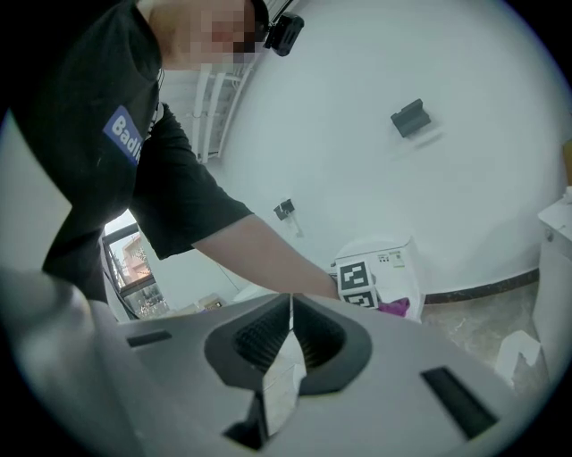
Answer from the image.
1. For this image, determine the depth of the point at (215, 266). (in cm) Return JSON.
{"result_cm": 166.1}
2. In this picture, how far from the camera is the point at (202, 298)? (in cm) Return JSON.
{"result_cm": 144.6}
3. Can you tell how far the point at (385, 294) is from the camera? (in cm) Return JSON.
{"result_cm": 47.6}
4. what depth is the point at (224, 121) at
(in cm) Return JSON.
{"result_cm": 168.9}
5. So how far away from us is the point at (307, 186) in this picture? (in cm) Return JSON.
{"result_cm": 103.7}
6. Quick check: how far is the point at (215, 266) from the point at (224, 121)? (in cm) Return JSON.
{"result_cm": 220.7}
7. Estimate the camera's range to the point at (245, 105). (in cm) Return JSON.
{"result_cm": 119.6}
8. Distance, the point at (379, 154) to the point at (245, 105)? (in cm) Return JSON.
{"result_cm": 154.0}
